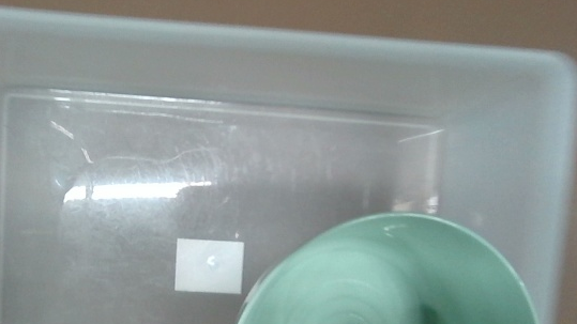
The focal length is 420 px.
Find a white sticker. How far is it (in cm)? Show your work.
Location: (208, 264)
Opposite edges: (175, 264), (241, 268)
Span in pixels = √((241 − 175)² + (268 − 264)²) = 66 px
Real span ≈ 4.5 cm
Distance = focal length × real span / span in pixels = 420 × 4.5 / 66 = 28.6 cm
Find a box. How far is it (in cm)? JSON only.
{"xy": [116, 171], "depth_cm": 27.4}
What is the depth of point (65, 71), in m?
0.240
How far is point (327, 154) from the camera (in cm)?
28.0
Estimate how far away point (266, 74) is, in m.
0.227
